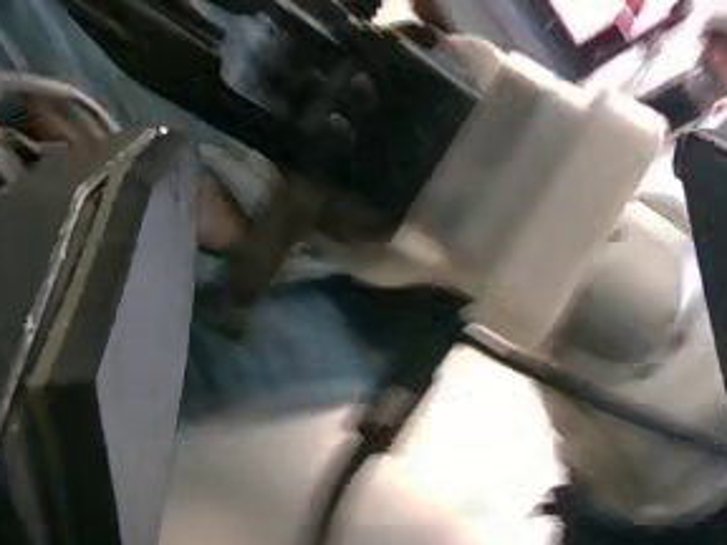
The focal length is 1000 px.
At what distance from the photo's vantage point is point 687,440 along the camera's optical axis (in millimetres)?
310

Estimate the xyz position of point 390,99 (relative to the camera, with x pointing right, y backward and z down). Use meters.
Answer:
(0.005, -0.193, -0.034)

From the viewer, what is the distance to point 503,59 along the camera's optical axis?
0.197m

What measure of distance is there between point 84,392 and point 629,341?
243 mm

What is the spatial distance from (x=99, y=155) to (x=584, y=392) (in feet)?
0.811

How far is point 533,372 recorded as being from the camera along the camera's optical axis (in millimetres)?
302

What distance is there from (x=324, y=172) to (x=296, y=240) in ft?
0.076

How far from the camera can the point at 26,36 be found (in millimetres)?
263

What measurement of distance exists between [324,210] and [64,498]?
0.146m

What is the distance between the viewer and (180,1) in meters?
0.198

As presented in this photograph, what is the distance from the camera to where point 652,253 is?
0.270 metres

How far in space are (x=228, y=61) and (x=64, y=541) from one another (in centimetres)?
14.5

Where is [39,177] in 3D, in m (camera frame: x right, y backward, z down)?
(-0.025, -0.077, -0.007)

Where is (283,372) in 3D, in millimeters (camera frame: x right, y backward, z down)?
(-24, -296, 29)

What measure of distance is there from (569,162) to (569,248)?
0.061ft

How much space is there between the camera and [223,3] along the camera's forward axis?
0.190m

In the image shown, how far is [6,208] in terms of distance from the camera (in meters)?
0.073

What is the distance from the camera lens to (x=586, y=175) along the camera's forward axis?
19.2 cm
